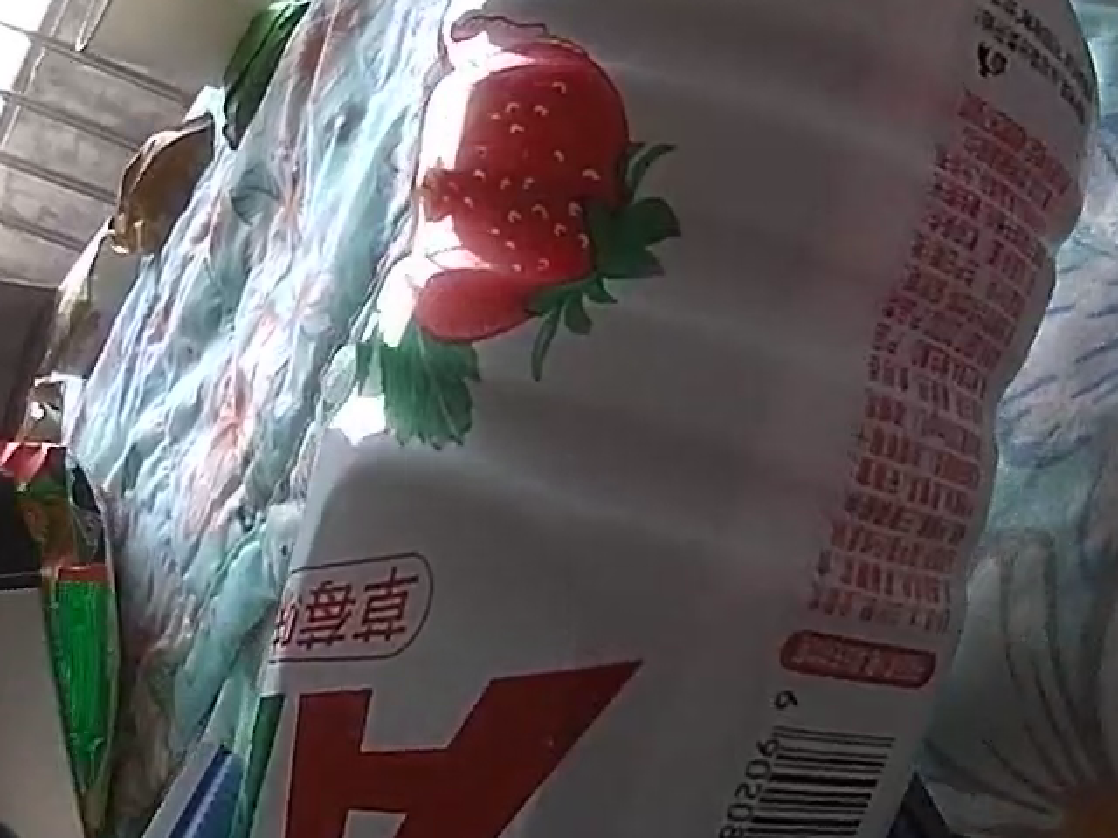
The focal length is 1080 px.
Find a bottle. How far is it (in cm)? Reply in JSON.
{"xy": [608, 648], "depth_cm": 7.7}
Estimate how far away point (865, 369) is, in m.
0.078
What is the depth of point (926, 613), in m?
0.082
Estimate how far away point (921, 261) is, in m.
0.079
